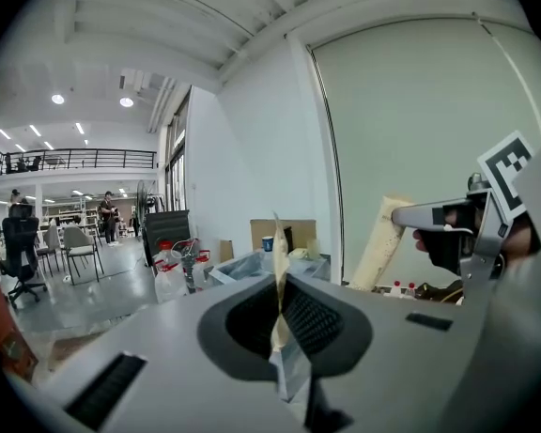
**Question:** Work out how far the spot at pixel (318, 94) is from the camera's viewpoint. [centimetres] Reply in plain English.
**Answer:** From the viewpoint of this photo, the spot at pixel (318, 94) is 69.7 cm away.

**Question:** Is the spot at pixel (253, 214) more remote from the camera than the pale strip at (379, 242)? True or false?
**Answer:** true

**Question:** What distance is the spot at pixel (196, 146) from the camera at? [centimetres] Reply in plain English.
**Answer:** The spot at pixel (196, 146) lies at roughly 189.4 cm from the camera.

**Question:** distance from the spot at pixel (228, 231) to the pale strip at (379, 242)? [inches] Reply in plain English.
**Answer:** Going straight from the spot at pixel (228, 231) to the pale strip at (379, 242) covers 58.3 in.

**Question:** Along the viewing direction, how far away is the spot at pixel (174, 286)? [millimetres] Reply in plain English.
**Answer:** The spot at pixel (174, 286) sits 904 mm from the camera.

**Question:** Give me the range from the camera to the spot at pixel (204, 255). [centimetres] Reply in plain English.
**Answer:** In camera coordinates, the spot at pixel (204, 255) has a depth of 121.9 cm.

